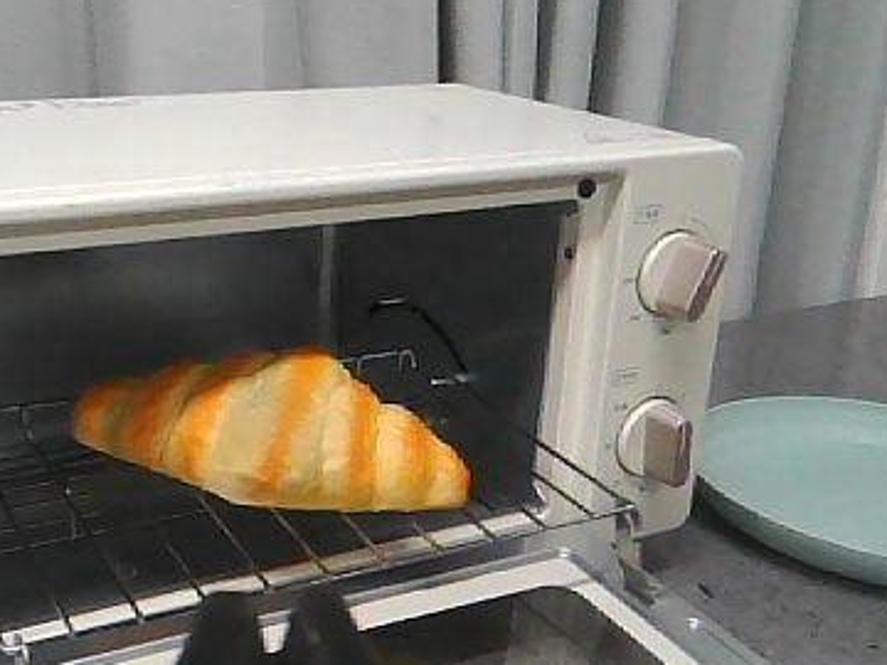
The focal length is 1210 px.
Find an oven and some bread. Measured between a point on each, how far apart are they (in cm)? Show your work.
Oven: at (503, 259), depth ≈ 55.0 cm
Bread: at (262, 429), depth ≈ 44.4 cm
Offset in the image plane ≈ 12.8 cm
Depth offset = 55.0 - 44.4 = 10.6 cm
Distance = √(offset in the image plane² + depth offset²) = √(12.8² + 10.6²) = 16.6 cm
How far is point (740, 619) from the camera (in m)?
0.537
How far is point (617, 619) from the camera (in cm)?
47.2
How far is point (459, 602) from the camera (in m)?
0.477
